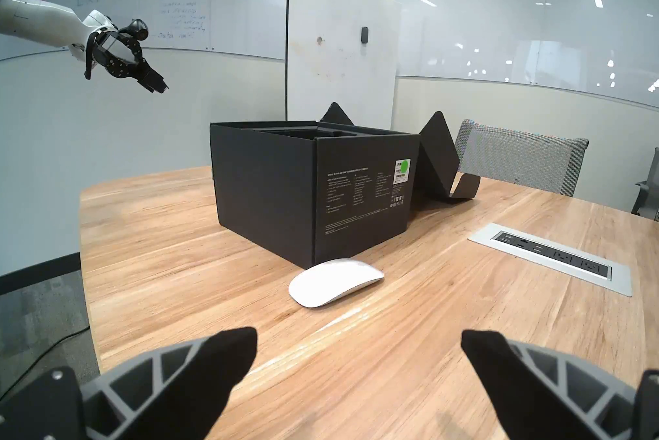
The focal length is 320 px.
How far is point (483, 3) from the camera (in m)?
2.22
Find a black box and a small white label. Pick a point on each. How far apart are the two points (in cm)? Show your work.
Black box: pixel (317, 193), depth ≈ 33.3 cm
Small white label: pixel (401, 168), depth ≈ 44.5 cm
Gap in the image plane ≈ 11.8 cm
Depth gap = 44.5 - 33.3 = 11.2 cm
Straight-line distance = √(gap in the image plane² + depth gap²) = √(11.8² + 11.2²) = 16.3 cm
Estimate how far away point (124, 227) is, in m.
0.46
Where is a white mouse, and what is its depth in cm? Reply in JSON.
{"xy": [320, 285], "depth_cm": 32.6}
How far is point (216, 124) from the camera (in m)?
0.43
